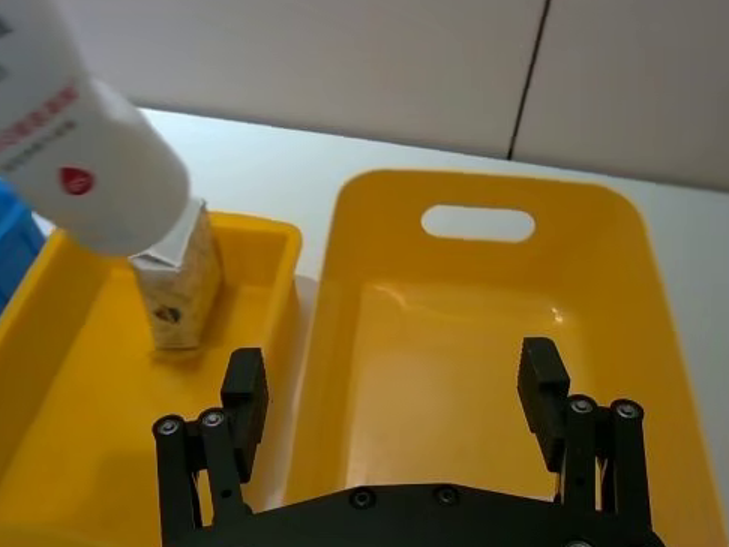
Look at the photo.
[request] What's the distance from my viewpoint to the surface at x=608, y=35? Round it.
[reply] About 19 inches.
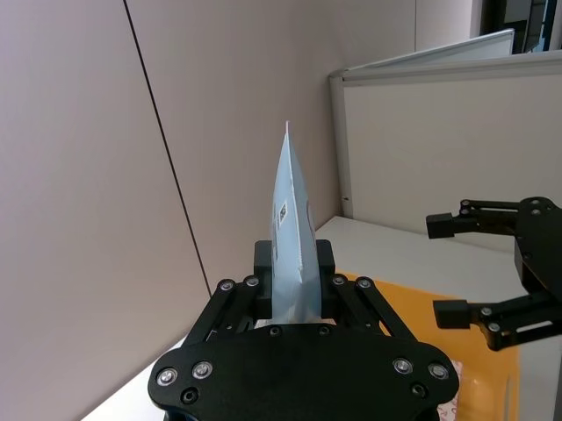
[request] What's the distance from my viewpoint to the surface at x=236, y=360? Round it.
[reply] About 4 inches.
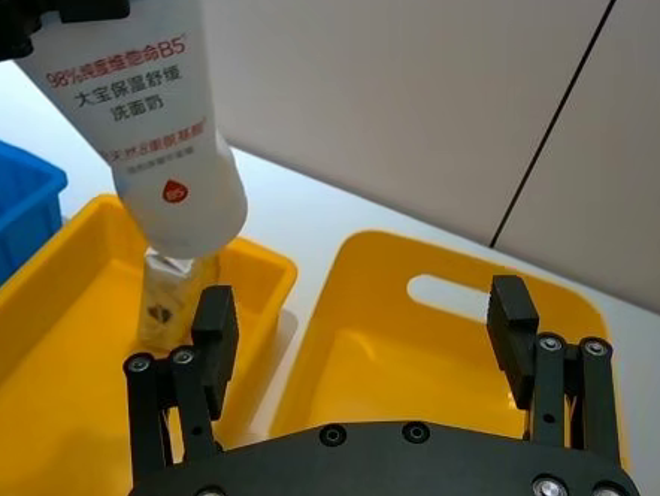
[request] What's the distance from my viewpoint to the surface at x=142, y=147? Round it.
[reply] About 8 inches.
